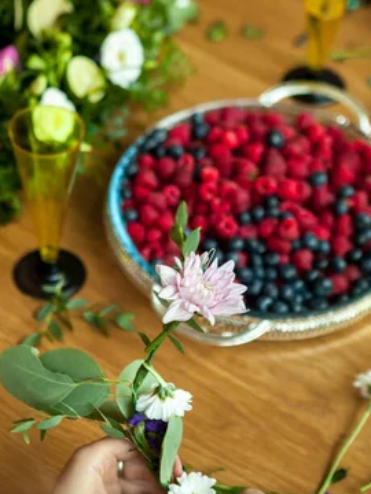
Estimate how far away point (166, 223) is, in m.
1.229
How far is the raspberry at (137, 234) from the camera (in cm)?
122.5
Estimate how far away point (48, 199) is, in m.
1.102
